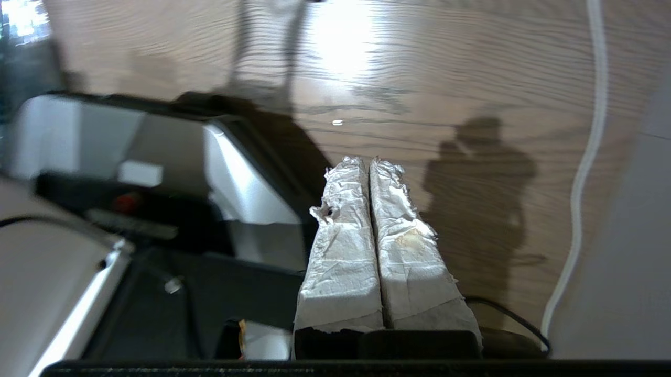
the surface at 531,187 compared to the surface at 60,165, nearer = surface at 60,165
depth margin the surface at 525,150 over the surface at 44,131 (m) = 0.136
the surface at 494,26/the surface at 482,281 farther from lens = surface at 482,281
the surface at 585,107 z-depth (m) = 0.522
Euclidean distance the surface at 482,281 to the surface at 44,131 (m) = 0.751
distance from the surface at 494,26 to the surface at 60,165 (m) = 0.644
